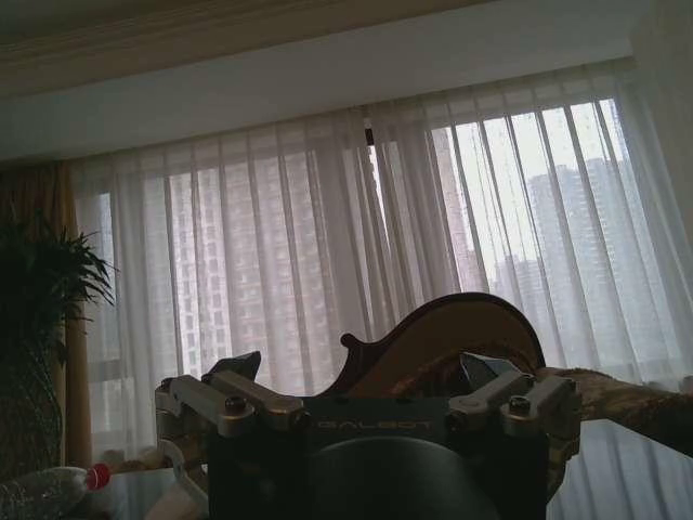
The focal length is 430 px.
Tell me the distance between the camera and pixel <489, 170>.
8.3 ft.
Let me know whether pixel <362, 239> is farther from the camera than 10 ft. Return a boolean.
False
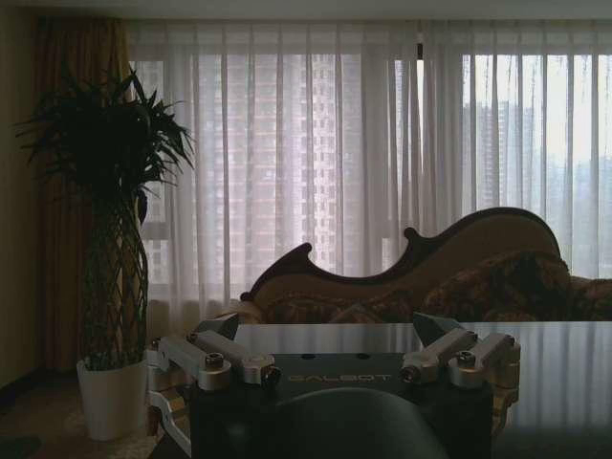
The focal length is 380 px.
Tell me the distance between the camera and pixel <324, 80>.
8.2 ft.
Let me know whether pixel <70, 51> is farther from the camera than 18 ft. Return a boolean.
False
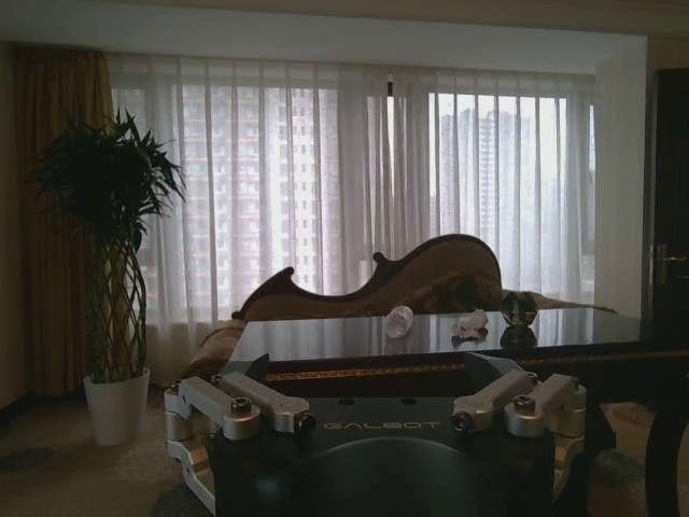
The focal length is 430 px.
Tell me the distance between the camera and pixel <581, 142>.
11.2 ft.
Let me know whether pixel <670, 35> is farther from the camera than 5 ft. Return a boolean.
True
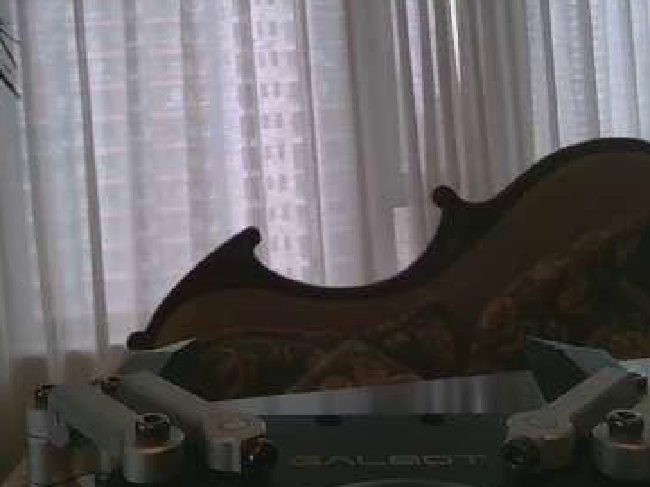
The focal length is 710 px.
Tell me the distance between the camera and pixel <198, 69>.
8.0 ft.
Let me know whether pixel <361, 101> is farther from the camera than 3 ft. Return a boolean.
True
